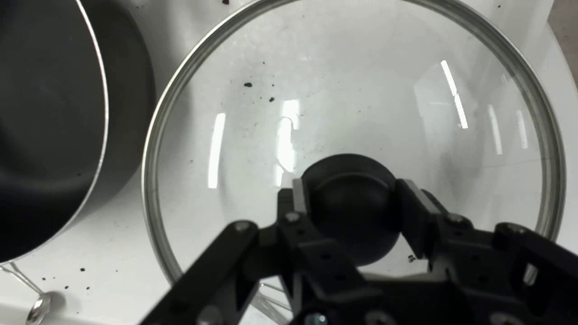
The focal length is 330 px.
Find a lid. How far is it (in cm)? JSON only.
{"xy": [398, 85], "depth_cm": 29.2}
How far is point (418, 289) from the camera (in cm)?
9.3
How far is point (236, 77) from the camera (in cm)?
29.6
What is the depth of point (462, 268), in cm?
9.3
